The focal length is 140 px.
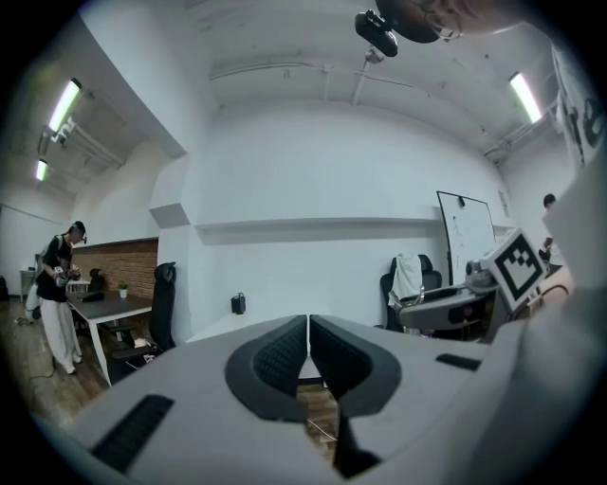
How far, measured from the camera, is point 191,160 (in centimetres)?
98.5

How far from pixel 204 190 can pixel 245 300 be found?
41.25 inches

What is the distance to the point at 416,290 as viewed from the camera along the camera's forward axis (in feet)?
3.070

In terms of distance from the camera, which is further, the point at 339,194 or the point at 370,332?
the point at 339,194

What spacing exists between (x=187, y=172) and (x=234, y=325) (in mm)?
1267

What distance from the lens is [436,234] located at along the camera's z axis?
1.296 m

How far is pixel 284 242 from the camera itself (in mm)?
1222

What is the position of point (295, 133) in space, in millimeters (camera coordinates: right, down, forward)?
(-92, -1094, 1235)

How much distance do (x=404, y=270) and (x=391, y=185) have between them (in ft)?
2.561

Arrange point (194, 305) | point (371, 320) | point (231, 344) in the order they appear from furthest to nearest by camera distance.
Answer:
point (371, 320) → point (194, 305) → point (231, 344)

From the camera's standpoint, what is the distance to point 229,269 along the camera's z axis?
1162 millimetres

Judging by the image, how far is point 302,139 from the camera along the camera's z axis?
122.0 cm

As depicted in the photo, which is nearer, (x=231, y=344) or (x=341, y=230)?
(x=231, y=344)

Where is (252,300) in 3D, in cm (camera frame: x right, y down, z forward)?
(-43.7, 50.1, 111.9)

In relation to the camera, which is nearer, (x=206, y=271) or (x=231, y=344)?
(x=231, y=344)

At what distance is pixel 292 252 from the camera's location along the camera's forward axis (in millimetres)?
1210

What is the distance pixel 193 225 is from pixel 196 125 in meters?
1.047

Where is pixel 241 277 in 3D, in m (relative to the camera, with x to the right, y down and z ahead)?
(-0.543, 0.306, 1.153)

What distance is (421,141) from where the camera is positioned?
1315 mm

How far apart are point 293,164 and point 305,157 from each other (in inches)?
5.28

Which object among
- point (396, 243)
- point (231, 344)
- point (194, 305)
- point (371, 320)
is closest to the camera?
point (231, 344)

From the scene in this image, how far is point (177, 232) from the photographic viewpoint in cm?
101.1

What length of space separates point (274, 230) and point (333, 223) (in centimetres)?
52.9
